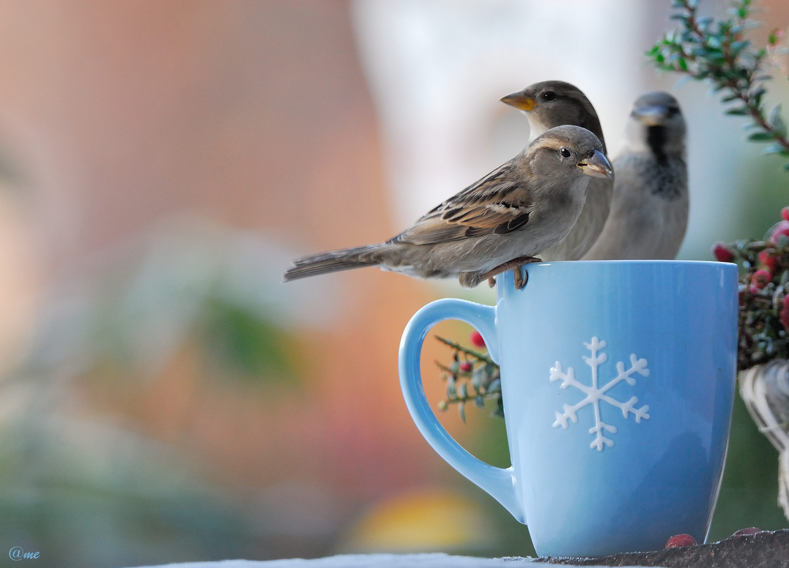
**Can you tell how far the mug handle at column 427, row 416 is from the camera in centimetres? Round it.**
43

**How wide does the hand have to open to take the light blue mug at column 601, row 397 in centimetres? Round it.**
11

**What's the actual width across the mug handle at column 427, row 416 in centimetres? Round it.**
4

